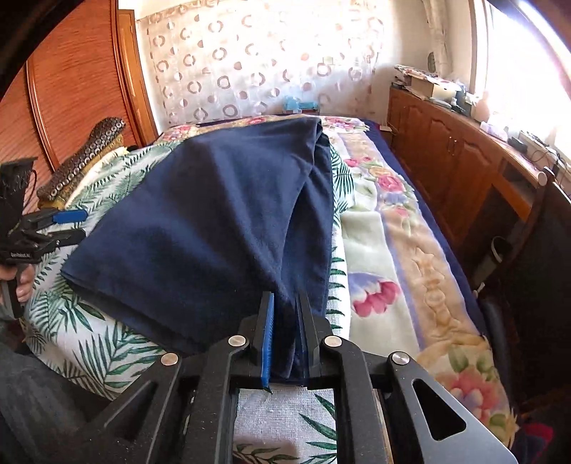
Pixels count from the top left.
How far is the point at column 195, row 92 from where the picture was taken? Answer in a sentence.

The camera is 1.65 m from the point at column 195, row 92.

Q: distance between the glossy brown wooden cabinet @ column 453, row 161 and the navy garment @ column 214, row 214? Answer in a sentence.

They're about 1.29 m apart.

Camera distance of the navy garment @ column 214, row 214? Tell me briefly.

About 0.17 m from the camera.

